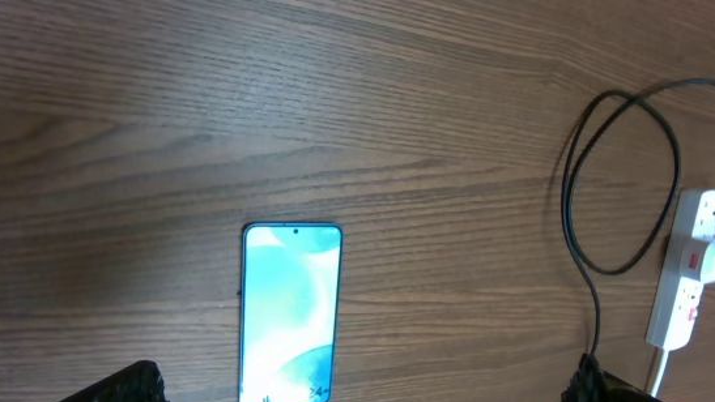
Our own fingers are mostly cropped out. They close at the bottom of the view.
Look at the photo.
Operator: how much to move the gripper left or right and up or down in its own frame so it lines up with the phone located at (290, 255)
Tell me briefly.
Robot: You'd move 6.1 cm left and 8.1 cm down.
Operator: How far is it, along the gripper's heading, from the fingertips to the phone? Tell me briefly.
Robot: About 20.9 cm, forward only.
